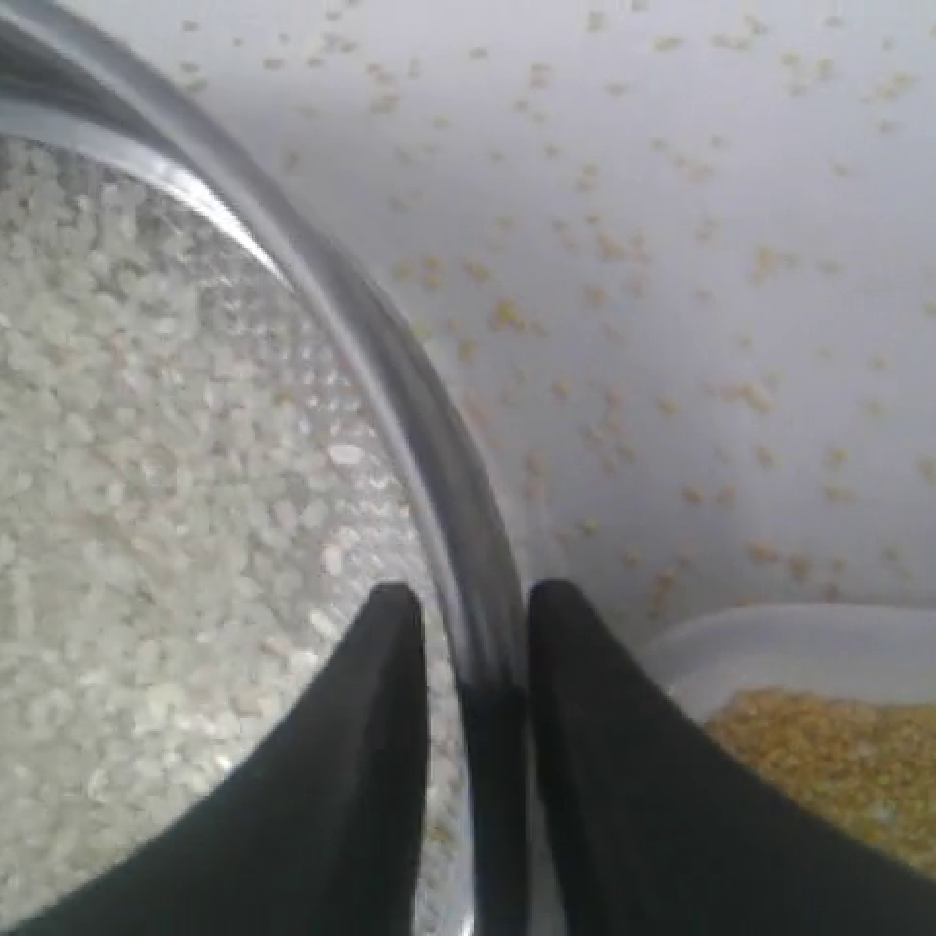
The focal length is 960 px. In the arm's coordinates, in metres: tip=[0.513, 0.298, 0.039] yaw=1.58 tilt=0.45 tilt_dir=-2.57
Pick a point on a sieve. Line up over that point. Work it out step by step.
Sieve: pixel (0, 73)
Going straight down, the gripper lands at: (482, 649)
Offset right in the picture ≈ -0.073 m
Offset up in the picture ≈ 0.085 m
Picture right, in the arm's axes = (cos(yaw), sin(yaw)) = (cos(1.58), sin(1.58)) = (-0.009, 1.000)
Picture up, in the arm's axes = (-sin(yaw), cos(yaw)) = (-1.000, -0.009)
Move = offset right · picture right + offset up · picture up = -0.073 · (-0.009, 1.000) + 0.085 · (-1.000, -0.009) = (-0.084, -0.074) m
New position = tip + move = (0.513, 0.298) + (-0.084, -0.074) = (0.429, 0.224) m
Distance to move = √((-0.084)² + (-0.074)²) = 0.112 m
Lined up before moving (within 0.02 m)? 0.112 ≥ 0.02, so no
